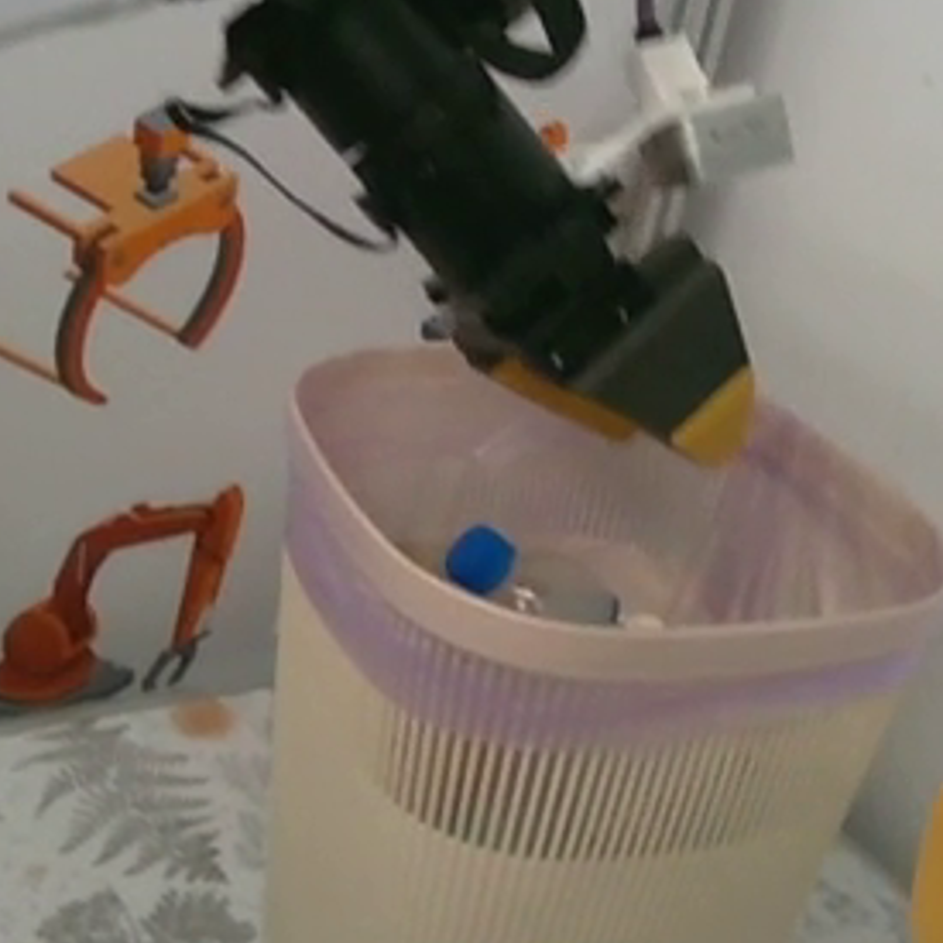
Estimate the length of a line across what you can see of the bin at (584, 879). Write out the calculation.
Real span ≈ 24.0 cm
Edges: (275, 760), (857, 790)
Apparent span = √((857 − 275)² + (790 − 760)²) = 583 px
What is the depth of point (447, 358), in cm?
64.5
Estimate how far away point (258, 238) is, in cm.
83.6
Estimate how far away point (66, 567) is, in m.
0.864
